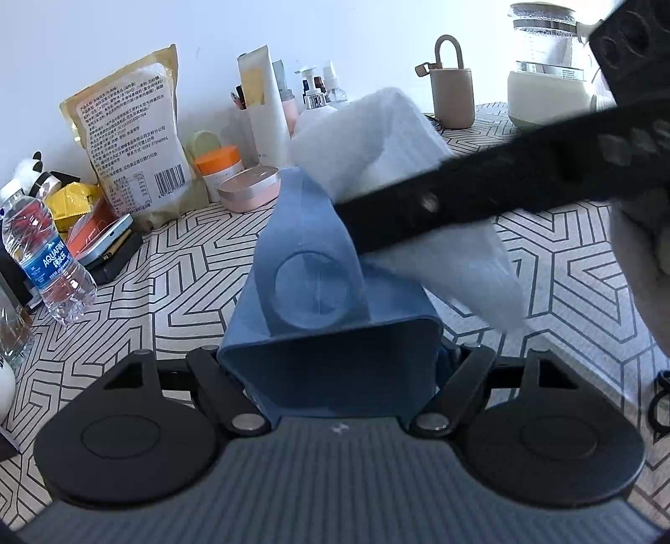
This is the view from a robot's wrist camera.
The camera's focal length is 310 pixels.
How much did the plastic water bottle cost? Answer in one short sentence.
The photo can't tell us the bottle's price.

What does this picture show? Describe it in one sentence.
A gripper with blue-grey and black parts is over a table with a geometric-patterned covering, with a white cloth-like item near it and a pouch, a water bottle, toiletries and other household items around.

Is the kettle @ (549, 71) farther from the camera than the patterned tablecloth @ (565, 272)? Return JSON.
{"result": true}

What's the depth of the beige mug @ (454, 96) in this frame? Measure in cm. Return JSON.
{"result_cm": 44.1}

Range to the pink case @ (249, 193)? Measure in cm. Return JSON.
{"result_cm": 33.0}

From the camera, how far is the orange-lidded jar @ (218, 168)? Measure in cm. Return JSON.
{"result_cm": 36.4}

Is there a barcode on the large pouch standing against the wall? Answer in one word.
Yes

